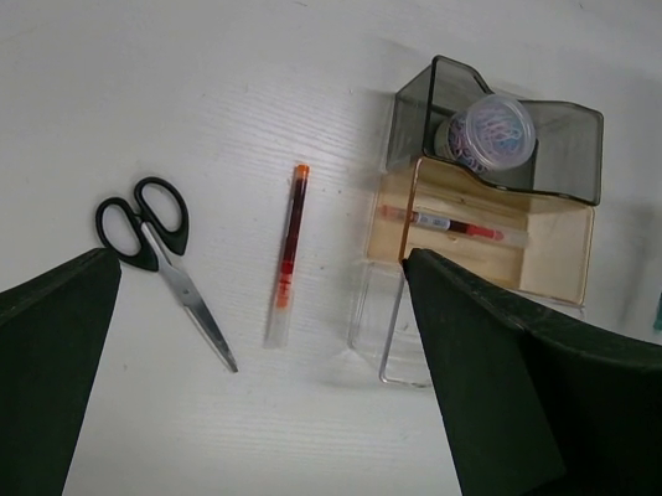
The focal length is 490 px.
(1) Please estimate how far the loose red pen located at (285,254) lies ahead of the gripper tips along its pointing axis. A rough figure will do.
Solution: 0.12 m
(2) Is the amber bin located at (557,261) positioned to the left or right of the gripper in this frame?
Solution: Right
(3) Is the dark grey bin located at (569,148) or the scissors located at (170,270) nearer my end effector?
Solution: The scissors
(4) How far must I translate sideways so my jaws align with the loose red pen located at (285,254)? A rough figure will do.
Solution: 0.01 m right
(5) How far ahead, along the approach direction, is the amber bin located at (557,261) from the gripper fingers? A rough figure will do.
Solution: 0.13 m
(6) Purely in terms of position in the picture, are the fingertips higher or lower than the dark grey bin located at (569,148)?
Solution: Lower
